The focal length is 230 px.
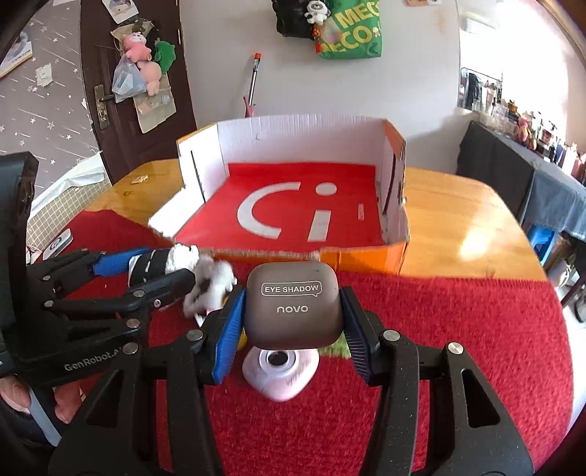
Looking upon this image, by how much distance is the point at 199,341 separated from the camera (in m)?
0.069

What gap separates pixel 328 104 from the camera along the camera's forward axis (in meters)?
1.126

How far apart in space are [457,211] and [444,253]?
117 mm

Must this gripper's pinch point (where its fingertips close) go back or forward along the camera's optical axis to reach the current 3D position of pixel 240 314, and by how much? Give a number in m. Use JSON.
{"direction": "back", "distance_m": 0.027}

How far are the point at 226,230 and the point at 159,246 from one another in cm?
9.3

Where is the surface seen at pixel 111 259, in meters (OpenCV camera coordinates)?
(-0.145, 0.021, 0.139)

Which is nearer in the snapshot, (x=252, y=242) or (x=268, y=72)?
(x=252, y=242)

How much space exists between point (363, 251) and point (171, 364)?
14.7 cm

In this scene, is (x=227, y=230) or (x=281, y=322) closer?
(x=281, y=322)

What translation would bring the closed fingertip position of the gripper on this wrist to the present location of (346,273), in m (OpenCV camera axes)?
(0.046, -0.003, 0.059)

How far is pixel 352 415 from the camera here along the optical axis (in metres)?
0.113

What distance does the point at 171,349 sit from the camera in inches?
2.47

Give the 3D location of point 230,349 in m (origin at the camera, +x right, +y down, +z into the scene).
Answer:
(-0.024, 0.047, 0.081)

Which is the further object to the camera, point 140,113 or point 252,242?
point 140,113

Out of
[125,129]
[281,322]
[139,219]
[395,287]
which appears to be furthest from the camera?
[125,129]

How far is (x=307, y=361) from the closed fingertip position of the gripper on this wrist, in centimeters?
4.8

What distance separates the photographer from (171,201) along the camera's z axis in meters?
0.265

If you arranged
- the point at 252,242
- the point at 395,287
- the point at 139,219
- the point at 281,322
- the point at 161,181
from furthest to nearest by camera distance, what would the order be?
the point at 161,181 → the point at 139,219 → the point at 252,242 → the point at 395,287 → the point at 281,322

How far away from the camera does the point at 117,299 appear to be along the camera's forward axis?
0.295 ft

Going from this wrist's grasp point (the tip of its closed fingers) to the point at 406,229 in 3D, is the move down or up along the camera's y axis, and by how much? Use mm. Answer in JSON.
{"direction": "up", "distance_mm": 40}

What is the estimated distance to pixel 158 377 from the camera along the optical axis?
0.190ft

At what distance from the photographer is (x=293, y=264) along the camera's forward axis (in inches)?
4.69

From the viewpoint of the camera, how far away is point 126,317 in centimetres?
8.7

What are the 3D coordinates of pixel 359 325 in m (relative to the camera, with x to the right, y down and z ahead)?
(0.027, 0.036, 0.082)

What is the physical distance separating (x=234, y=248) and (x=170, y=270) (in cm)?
11.0

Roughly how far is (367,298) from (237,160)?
315mm

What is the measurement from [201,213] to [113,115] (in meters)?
1.179
